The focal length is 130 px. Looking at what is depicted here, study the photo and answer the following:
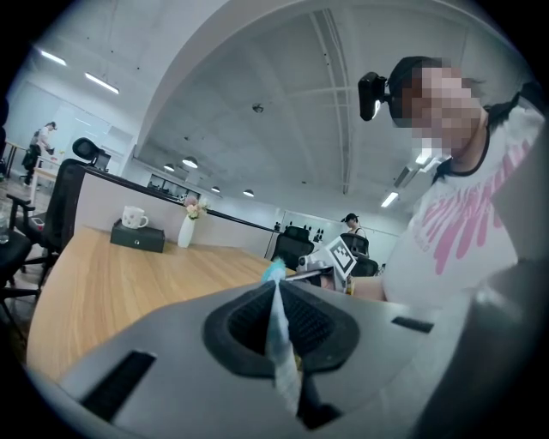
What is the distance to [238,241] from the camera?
1.189 metres

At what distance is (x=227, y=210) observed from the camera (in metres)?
5.502

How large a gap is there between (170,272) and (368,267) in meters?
1.331

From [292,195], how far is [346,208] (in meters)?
2.167

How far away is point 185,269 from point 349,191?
535.2 cm

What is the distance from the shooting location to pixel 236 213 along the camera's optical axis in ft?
17.866

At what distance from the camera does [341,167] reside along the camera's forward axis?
3.428 meters

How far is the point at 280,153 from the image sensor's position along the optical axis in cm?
375.7

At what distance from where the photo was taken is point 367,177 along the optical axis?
341.7 centimetres

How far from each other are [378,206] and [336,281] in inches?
225.04

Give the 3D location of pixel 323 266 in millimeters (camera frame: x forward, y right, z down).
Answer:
(203, 82, 81)

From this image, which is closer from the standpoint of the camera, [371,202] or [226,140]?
[226,140]

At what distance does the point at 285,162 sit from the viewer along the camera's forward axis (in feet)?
13.520

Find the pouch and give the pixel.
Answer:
(276, 339)

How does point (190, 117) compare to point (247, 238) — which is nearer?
point (247, 238)

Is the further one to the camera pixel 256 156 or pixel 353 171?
pixel 256 156

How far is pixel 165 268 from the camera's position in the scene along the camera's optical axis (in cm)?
38.0

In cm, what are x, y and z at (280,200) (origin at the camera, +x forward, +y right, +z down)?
(527.9, 24.8, -73.9)
